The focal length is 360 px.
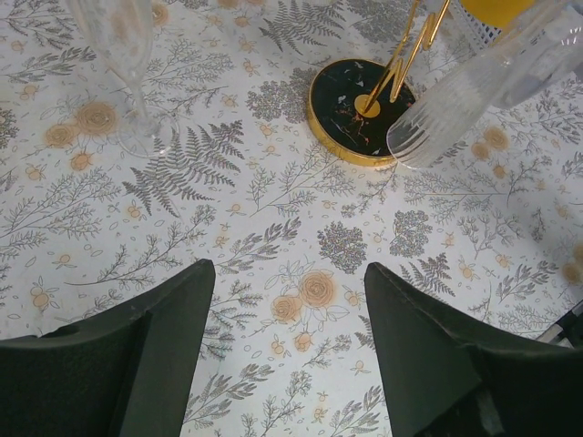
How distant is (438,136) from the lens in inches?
12.50

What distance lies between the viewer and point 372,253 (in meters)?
0.416

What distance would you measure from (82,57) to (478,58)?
1.404ft

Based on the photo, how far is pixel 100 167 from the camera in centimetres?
38.1

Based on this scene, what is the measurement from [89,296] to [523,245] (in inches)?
20.44

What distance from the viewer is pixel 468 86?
0.282m

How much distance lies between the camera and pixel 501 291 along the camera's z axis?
436 millimetres

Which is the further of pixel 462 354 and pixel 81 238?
pixel 81 238

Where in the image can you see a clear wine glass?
(123, 55)

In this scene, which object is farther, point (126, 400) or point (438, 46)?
point (438, 46)

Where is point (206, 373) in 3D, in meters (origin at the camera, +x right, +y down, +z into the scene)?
(-0.084, 0.145, 0.339)

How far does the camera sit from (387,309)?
0.113 m

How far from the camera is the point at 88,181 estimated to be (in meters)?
0.374

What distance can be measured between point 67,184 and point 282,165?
0.234 meters

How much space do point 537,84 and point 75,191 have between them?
17.46 inches

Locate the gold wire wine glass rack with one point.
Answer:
(346,118)

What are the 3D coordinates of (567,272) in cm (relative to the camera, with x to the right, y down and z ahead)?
(36.6, 6.6, 46.7)

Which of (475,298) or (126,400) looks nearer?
(126,400)

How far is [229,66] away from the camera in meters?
0.458
